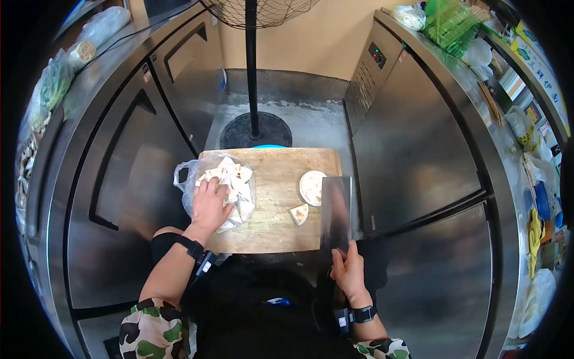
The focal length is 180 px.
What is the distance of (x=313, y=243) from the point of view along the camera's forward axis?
517mm

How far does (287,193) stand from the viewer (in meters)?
0.563

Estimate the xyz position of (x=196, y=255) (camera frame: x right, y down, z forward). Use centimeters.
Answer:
(-20.1, 14.8, 32.0)

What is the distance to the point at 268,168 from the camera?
1.920 ft

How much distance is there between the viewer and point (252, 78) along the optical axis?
2.083ft

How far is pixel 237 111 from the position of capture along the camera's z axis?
1.121 metres

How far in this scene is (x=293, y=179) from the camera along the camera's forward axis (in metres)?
0.581

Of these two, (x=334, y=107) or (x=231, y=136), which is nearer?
(x=231, y=136)

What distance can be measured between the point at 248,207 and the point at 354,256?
0.314m

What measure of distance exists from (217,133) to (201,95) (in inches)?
13.74

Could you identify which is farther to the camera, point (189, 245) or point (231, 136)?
point (231, 136)

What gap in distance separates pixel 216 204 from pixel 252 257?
1.715 ft

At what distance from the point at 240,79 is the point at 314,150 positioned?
81.1 cm

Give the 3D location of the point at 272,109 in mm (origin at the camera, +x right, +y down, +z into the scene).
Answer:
(-144, -496, 1152)

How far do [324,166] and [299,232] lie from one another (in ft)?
0.787

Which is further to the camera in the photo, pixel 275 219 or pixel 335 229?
pixel 275 219

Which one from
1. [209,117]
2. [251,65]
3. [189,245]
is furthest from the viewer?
[209,117]

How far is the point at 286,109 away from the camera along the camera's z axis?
117.3 cm

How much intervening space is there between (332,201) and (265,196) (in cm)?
20.7

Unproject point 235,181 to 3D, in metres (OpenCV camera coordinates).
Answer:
(-0.175, -0.007, 0.523)

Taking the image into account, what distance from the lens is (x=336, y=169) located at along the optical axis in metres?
0.621

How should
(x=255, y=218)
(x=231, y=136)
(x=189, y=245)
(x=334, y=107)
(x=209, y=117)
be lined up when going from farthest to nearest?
(x=334, y=107)
(x=231, y=136)
(x=209, y=117)
(x=255, y=218)
(x=189, y=245)

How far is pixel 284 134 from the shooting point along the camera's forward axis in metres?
1.072
